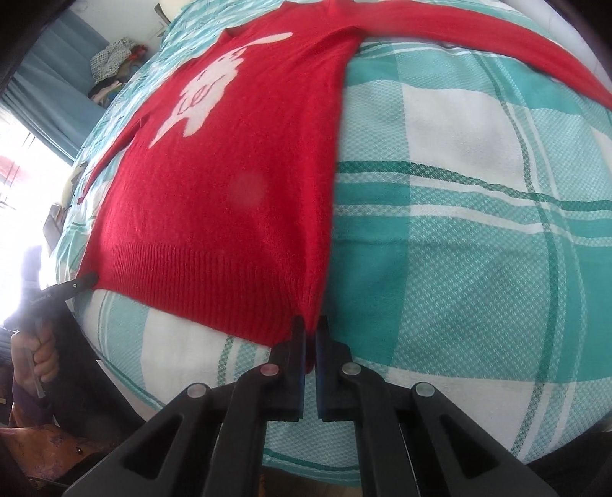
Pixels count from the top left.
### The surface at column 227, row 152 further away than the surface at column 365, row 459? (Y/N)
Y

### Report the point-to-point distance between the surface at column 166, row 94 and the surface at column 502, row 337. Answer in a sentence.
It comes to 512 millimetres.

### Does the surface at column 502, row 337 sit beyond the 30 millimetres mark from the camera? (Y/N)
Y

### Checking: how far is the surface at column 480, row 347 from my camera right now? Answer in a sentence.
Its depth is about 71 millimetres.

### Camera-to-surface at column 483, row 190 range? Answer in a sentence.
The depth is 83 millimetres.

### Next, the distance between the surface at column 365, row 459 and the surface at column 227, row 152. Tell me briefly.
Looks like 177 millimetres.

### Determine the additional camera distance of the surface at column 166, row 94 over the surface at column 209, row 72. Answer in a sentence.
The surface at column 166, row 94 sits 47 millimetres further back.

